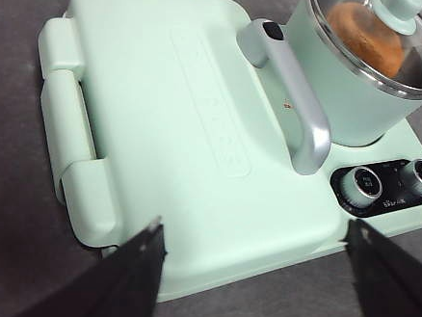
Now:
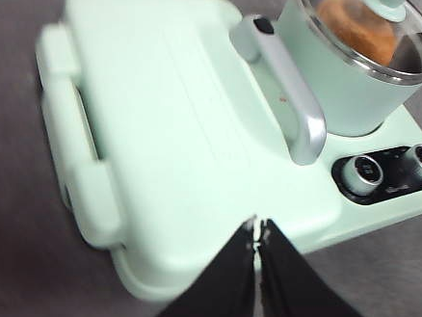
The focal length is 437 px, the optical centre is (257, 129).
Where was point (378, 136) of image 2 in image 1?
[378, 147]
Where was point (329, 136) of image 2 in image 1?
[332, 146]
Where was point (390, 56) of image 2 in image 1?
[397, 68]
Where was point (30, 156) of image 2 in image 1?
[25, 148]
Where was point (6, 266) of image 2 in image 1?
out of view
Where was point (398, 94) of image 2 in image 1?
[403, 108]
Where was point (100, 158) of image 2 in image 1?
[99, 156]
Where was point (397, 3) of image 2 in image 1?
[408, 16]
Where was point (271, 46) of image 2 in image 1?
[279, 52]
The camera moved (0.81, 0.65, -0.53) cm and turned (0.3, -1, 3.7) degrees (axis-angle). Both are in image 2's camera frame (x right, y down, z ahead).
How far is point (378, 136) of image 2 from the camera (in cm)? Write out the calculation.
Match in image 1: (378, 147)
Lens distortion: small
With the camera's turn undone = (378, 147) rotated by (-0.3, 1, -3.7) degrees = (387, 141)
Shift in x = 387 - 378 = 9 px, too small to triangulate
Depth by eye ≈ 46.0 cm
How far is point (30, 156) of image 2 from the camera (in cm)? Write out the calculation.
Match in image 1: (25, 148)
Lens distortion: small
With the camera's turn undone = (25, 148) rotated by (-0.3, 1, -3.7) degrees = (36, 165)
Shift in y = 165 - 156 = 9 px, too small to triangulate
Depth by eye ≈ 36.1 cm
